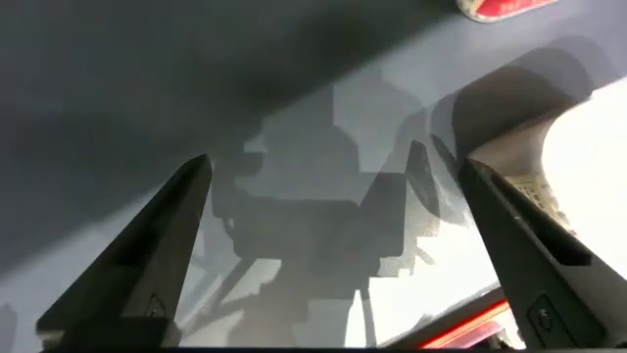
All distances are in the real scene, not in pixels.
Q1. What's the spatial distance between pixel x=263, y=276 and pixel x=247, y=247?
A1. About 1.7 centimeters

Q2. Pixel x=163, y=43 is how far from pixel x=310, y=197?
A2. About 12.1 centimeters

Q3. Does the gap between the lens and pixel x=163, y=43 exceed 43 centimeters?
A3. No

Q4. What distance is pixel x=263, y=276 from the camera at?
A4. About 17.0 centimeters

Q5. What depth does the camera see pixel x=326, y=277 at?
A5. About 16.8 centimeters

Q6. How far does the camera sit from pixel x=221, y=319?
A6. About 16.9 centimeters

